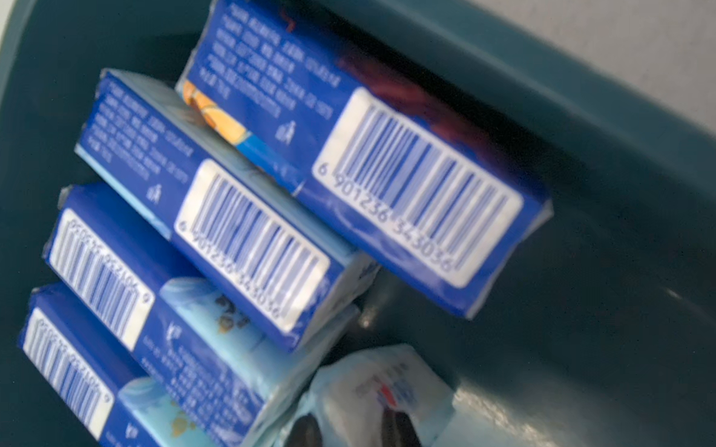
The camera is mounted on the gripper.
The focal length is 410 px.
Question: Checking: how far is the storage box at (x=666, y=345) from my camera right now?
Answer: 107 millimeters

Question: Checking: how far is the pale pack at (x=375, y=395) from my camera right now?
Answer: 99 millimeters

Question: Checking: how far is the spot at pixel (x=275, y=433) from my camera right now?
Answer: 106 millimeters

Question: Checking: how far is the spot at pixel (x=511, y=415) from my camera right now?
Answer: 125 millimeters

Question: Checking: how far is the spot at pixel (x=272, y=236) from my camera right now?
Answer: 84 millimeters

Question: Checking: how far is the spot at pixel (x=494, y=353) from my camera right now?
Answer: 124 millimeters

